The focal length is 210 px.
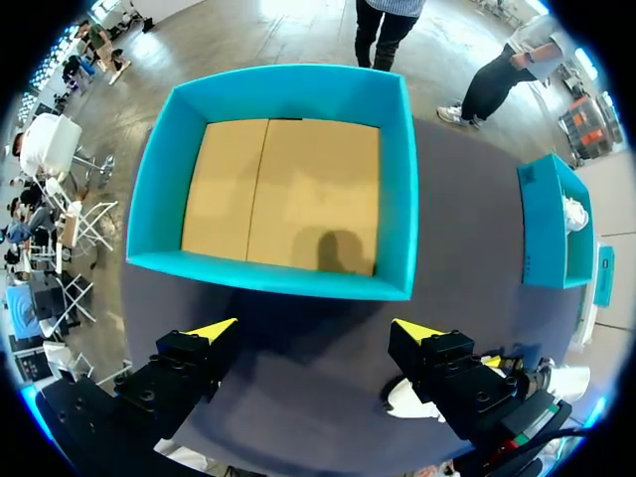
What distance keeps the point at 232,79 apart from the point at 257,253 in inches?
11.57

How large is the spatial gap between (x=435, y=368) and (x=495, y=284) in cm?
43.9

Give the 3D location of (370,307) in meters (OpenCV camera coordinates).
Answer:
(0.090, 0.108, 0.334)

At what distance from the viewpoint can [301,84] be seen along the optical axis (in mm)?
254

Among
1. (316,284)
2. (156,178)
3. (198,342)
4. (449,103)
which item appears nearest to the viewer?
(198,342)

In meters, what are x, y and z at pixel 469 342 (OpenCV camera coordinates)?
(0.062, 0.040, 0.062)

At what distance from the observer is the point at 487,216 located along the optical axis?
0.33 meters

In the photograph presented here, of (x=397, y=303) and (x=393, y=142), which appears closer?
(x=393, y=142)

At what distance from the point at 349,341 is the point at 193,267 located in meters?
0.27

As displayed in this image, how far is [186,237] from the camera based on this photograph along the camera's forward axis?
34.4 cm

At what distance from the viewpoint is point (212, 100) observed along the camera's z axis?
281 mm

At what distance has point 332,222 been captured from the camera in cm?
33.7

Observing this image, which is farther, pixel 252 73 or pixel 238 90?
pixel 238 90

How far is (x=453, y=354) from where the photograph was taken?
0.06m

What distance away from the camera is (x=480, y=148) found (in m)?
0.34

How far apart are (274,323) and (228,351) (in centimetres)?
26.0

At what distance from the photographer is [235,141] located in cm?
34.9

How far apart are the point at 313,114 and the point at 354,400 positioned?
0.55 metres

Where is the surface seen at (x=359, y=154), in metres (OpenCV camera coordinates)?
(0.075, -0.156, 0.341)

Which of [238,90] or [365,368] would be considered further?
[365,368]

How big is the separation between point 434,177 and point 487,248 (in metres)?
0.19

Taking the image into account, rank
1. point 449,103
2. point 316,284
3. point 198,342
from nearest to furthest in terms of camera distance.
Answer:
point 198,342 < point 316,284 < point 449,103

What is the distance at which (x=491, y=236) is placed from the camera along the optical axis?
1.086 feet
